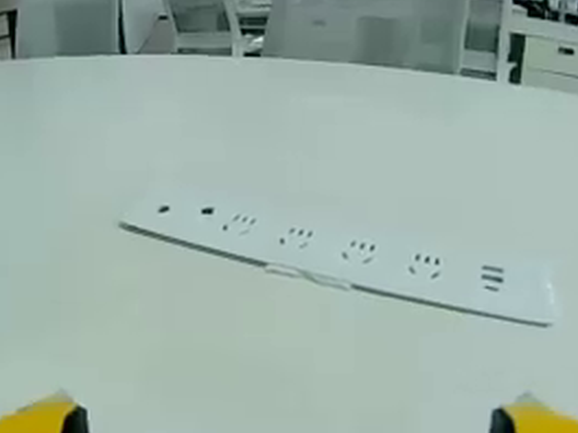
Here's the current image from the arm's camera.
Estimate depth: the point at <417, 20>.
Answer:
0.795 metres
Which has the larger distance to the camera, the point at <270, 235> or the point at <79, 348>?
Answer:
the point at <270, 235>
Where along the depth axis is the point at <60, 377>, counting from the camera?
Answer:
0.195 metres
